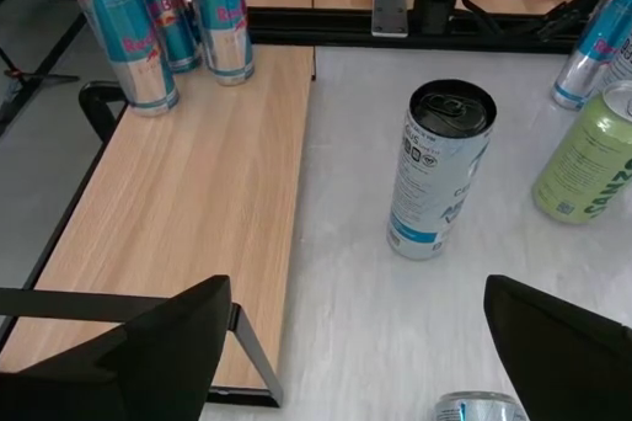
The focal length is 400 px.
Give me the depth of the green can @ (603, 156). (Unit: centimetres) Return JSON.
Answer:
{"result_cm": 31.3}
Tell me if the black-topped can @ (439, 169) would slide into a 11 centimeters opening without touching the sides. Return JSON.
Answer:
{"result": true}
